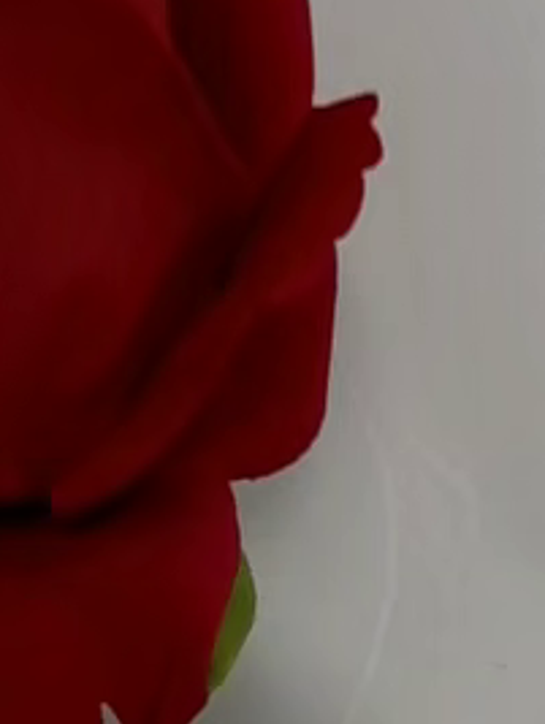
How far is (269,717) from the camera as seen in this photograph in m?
0.14

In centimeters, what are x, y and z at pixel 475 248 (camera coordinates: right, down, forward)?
(2.3, -1.3, 12.8)

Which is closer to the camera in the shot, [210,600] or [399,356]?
[210,600]

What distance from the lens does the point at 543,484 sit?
0.13 metres

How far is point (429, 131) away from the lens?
0.13 m

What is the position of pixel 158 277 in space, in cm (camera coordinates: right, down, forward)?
(-0.8, -0.6, 7.8)

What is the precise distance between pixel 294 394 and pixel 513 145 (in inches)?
2.17

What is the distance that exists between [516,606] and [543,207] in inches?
1.90

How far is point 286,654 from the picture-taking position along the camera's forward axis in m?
0.13

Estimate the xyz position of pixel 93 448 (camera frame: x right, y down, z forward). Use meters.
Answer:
(-0.013, 0.007, 0.079)

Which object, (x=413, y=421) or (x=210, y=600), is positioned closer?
(x=210, y=600)

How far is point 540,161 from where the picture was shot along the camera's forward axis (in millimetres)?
127

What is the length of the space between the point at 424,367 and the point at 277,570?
0.03 metres

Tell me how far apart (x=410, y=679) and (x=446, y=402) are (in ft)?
0.12

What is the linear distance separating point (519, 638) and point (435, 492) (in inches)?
0.86

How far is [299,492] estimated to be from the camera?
131 mm

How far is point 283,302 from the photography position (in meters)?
0.08

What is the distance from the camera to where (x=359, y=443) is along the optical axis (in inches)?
5.13

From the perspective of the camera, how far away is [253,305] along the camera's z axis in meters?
0.08
